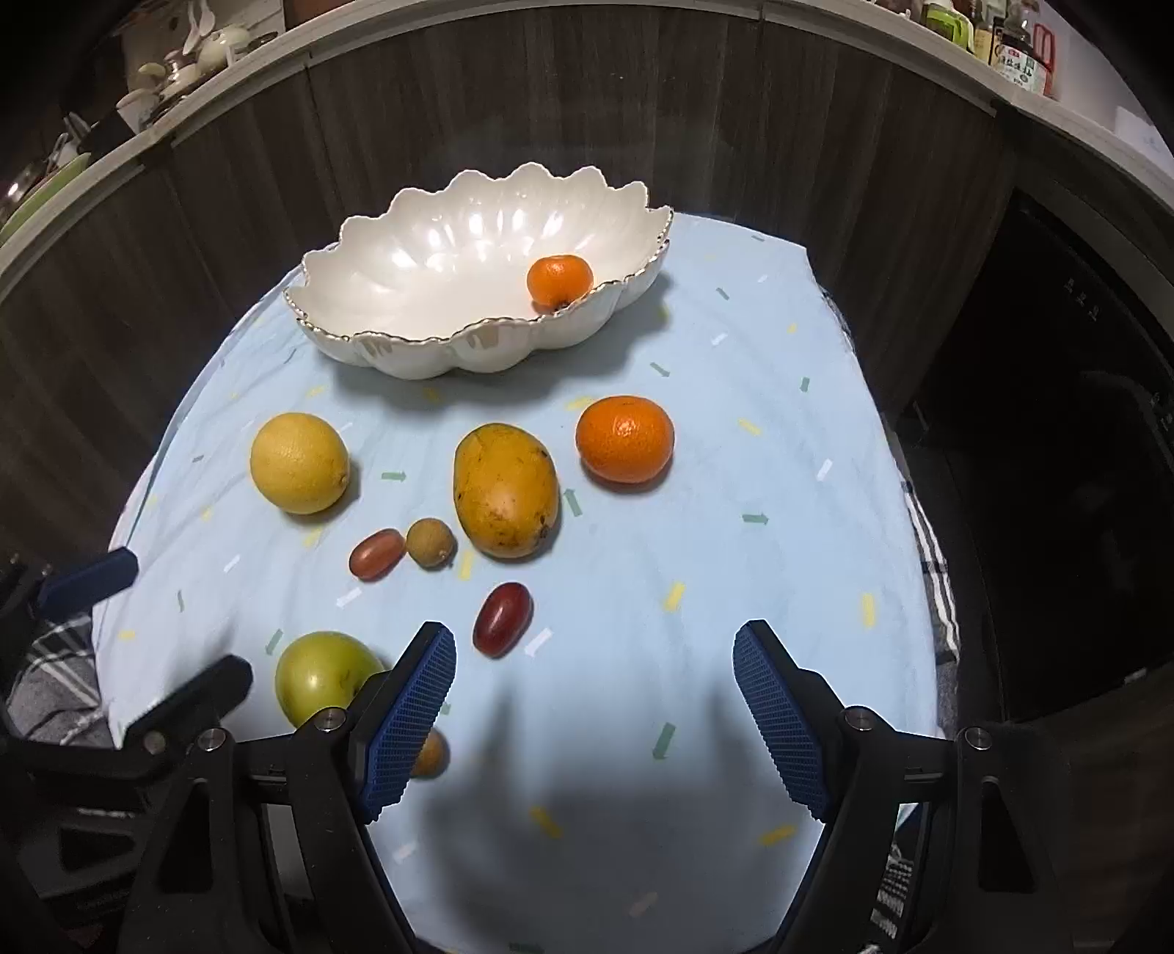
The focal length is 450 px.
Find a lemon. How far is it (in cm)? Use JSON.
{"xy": [299, 461], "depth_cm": 19.1}
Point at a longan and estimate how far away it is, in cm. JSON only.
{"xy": [431, 543], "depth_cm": 19.6}
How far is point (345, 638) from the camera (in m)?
0.154
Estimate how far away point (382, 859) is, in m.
0.128
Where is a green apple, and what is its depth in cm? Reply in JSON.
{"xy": [322, 674], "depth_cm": 13.7}
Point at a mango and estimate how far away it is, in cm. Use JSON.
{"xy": [507, 489], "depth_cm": 18.9}
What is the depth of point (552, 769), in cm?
15.5
